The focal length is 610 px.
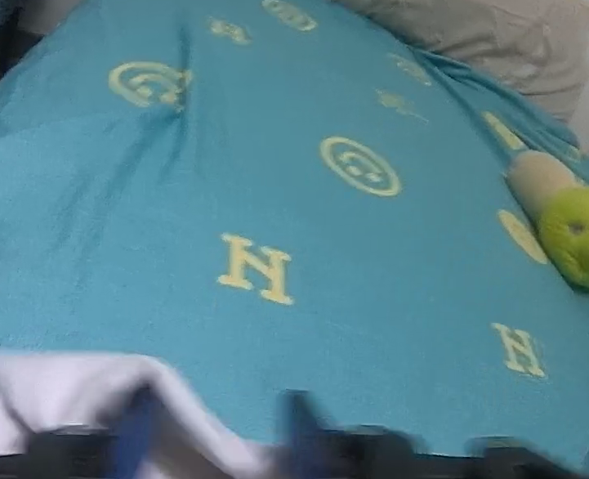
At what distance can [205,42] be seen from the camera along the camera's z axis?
565 millimetres

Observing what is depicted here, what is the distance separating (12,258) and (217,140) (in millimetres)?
200

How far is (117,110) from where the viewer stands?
1.230ft

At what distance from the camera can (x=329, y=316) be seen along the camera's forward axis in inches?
13.10

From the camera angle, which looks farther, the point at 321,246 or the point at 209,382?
the point at 321,246

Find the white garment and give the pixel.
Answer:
(82, 383)

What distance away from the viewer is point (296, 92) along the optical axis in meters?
0.571

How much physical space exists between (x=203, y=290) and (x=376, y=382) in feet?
0.330

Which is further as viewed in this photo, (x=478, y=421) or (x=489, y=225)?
(x=489, y=225)

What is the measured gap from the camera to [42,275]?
258mm

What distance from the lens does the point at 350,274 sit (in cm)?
37.7

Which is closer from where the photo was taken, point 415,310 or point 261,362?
point 261,362

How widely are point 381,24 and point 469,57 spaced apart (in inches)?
6.17

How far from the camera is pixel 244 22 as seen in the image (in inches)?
26.56

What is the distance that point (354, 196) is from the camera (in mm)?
463

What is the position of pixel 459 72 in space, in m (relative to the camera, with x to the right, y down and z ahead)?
(0.278, -0.276, 0.963)

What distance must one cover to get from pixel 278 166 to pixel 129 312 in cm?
20.7

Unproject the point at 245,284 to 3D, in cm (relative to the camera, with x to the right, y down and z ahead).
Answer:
(-2.6, 2.4, 31.9)
